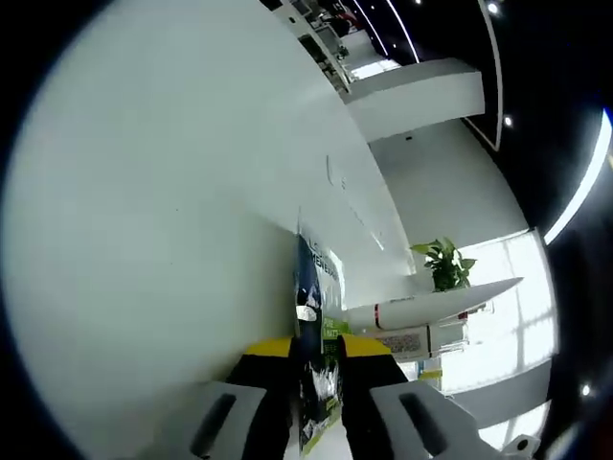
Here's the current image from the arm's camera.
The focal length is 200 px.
The camera sees the spot at (371, 294) at a depth of 29 cm.
The spot at (414, 125) has a depth from the camera of 210 cm.
Comparing the spot at (290, 323) with the spot at (156, 189), the nearer to the camera is the spot at (156, 189).
Looking through the camera, the spot at (460, 129) is about 239 cm away.
